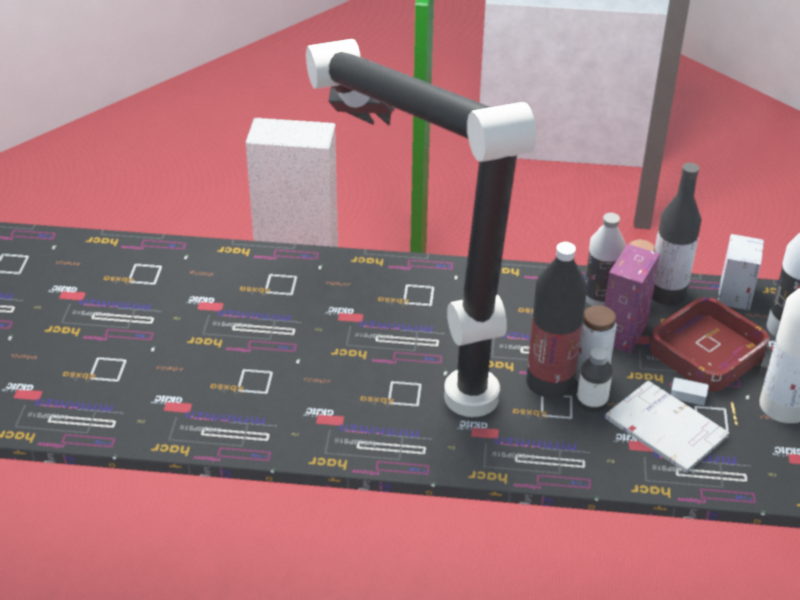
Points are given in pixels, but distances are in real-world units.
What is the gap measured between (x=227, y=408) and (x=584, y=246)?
2111 millimetres

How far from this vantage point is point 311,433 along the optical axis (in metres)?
2.297

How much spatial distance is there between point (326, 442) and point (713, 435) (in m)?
0.673

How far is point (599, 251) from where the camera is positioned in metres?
2.472

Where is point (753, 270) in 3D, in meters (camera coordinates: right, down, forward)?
(0.669, -0.056, 2.491)

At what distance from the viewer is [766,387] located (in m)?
2.324

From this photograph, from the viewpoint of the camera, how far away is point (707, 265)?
4151mm

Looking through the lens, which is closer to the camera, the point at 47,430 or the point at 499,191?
the point at 499,191

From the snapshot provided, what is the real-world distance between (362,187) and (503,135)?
100.87 inches

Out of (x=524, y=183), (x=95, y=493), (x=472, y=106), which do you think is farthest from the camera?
(x=524, y=183)

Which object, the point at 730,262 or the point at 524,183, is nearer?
the point at 730,262

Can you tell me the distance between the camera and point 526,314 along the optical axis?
2539 mm

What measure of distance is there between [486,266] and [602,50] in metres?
2.347

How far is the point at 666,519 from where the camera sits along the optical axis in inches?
132.88

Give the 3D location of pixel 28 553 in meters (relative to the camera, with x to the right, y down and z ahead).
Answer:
(-0.923, 0.630, 3.271)

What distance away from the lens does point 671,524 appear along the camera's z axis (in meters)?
3.363

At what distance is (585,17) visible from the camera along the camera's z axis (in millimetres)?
4195
